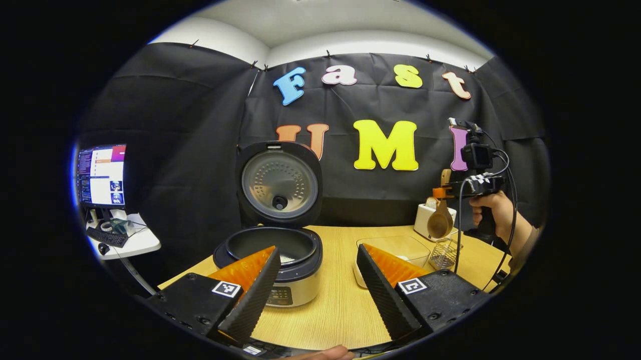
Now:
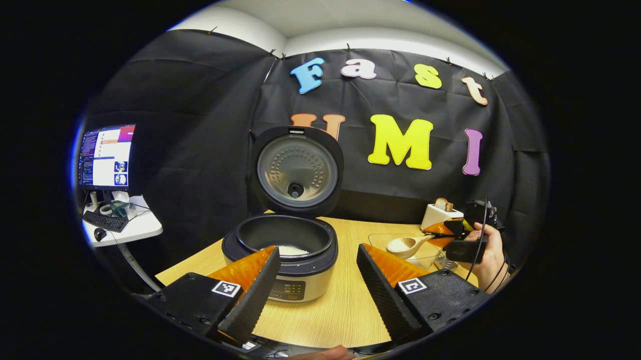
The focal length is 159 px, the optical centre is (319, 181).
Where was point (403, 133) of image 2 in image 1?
[387, 136]
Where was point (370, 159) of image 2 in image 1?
[356, 165]
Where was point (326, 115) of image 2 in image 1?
[310, 125]
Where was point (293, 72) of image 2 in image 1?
[276, 83]
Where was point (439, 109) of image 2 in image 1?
[422, 108]
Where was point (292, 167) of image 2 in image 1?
[274, 180]
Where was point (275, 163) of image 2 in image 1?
[257, 178]
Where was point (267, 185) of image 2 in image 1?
[252, 199]
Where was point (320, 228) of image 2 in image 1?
[305, 237]
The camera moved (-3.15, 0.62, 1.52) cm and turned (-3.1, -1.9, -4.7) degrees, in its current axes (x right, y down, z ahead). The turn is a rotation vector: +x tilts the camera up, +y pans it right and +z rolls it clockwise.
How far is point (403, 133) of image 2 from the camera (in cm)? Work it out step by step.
In image 1: (387, 136)
Lens distortion: too large to triangulate
Estimated depth ≈ 66.3 cm
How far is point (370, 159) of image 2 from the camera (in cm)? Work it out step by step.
In image 1: (356, 165)
Lens distortion: small
Without the rotation = (356, 165) rotated by (3.1, 1.9, 4.7) degrees = (363, 159)
Shift in x = 363 - 370 = -7 px, too small to triangulate
Estimated depth ≈ 73.8 cm
